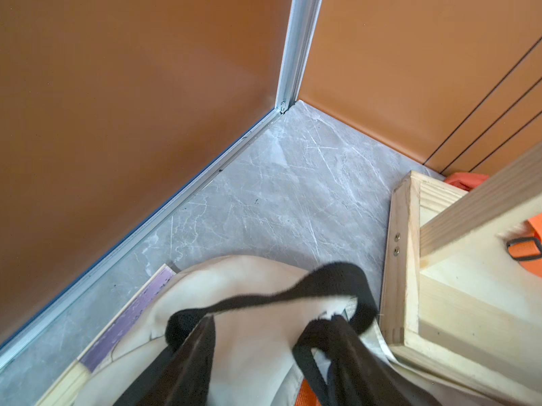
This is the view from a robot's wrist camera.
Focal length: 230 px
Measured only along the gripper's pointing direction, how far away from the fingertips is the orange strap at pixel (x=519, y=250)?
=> about 8.1 inches
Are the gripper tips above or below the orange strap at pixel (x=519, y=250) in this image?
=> below
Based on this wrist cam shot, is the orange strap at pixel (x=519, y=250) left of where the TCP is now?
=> no
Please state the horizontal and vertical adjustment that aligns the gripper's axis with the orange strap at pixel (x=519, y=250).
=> 14.3 inches to the right, 5.0 inches down
